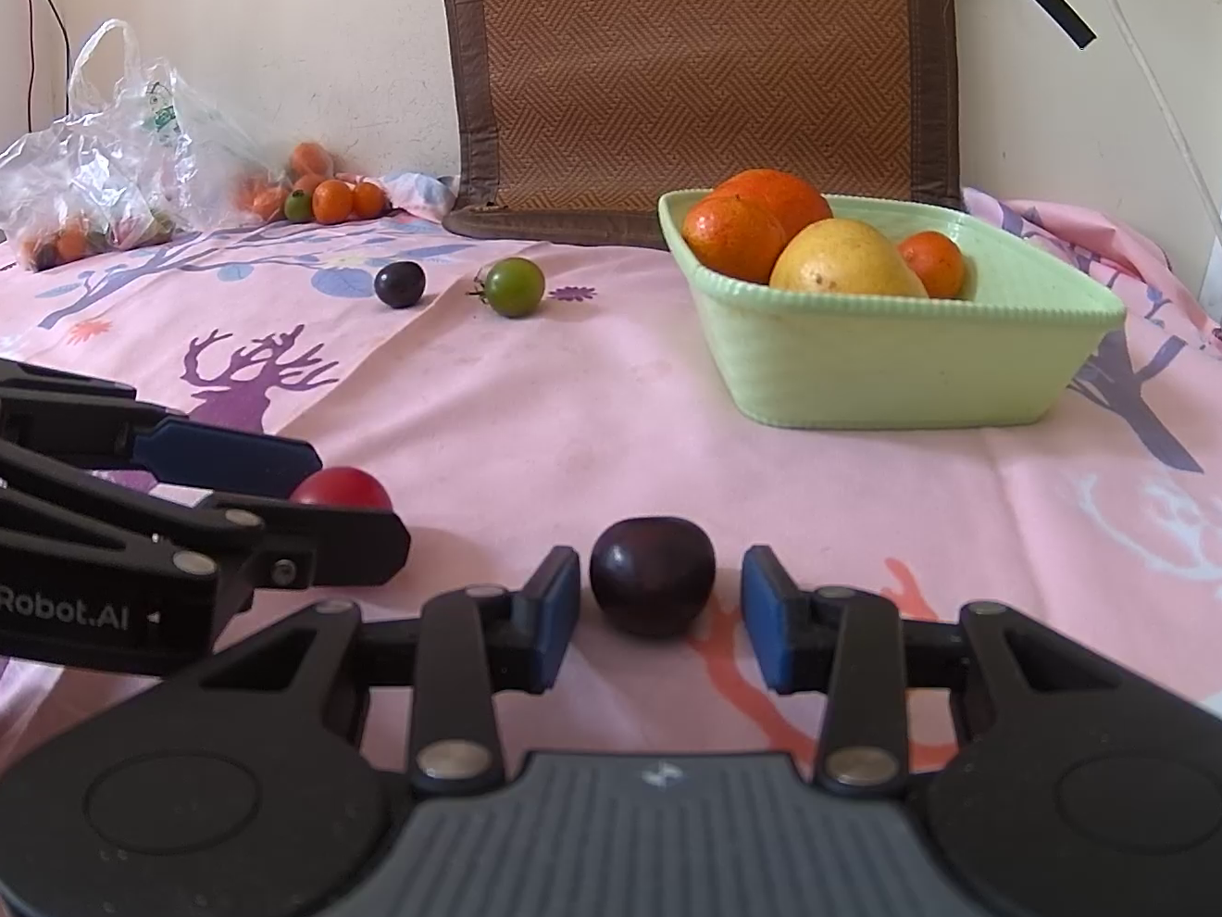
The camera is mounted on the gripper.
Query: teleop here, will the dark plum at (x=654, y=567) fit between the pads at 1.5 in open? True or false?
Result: true
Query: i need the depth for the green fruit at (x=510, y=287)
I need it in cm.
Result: 31.2 cm
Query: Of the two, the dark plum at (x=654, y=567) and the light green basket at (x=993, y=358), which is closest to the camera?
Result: the dark plum
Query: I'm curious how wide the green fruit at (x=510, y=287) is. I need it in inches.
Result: 1.1 in
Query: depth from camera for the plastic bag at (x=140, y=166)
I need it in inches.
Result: 18.5 in
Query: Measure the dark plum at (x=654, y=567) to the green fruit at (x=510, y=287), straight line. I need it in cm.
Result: 20.0 cm
